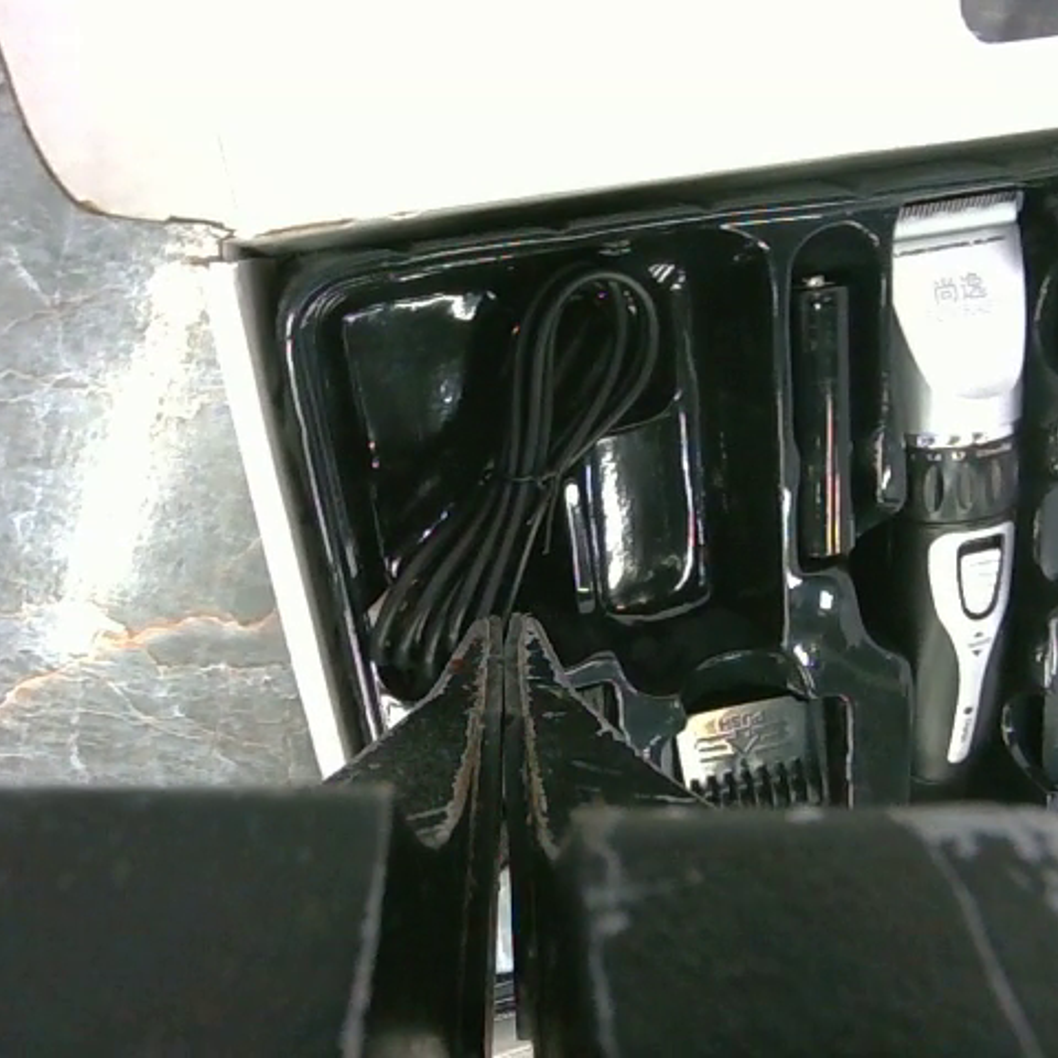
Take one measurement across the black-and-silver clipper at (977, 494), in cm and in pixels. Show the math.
True size: about 2.7 cm
Opposite edges: (909, 494), (1015, 495)
Size in pixels = sqrt((1015 - 909)^2 + (495 - 494)^2) = 106 px
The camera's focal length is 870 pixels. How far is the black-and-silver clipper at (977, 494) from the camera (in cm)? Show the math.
Depth = focal length * true size / size in pixels = 870 * 2.7 / 106 = 22.2 cm
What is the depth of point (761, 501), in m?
0.212
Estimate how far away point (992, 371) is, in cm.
21.0
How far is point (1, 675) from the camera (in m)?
0.230
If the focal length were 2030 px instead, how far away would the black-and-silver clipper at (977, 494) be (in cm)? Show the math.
Depth = focal length * true size / size in pixels = 2030 * 2.7 / 106 = 51.7 cm
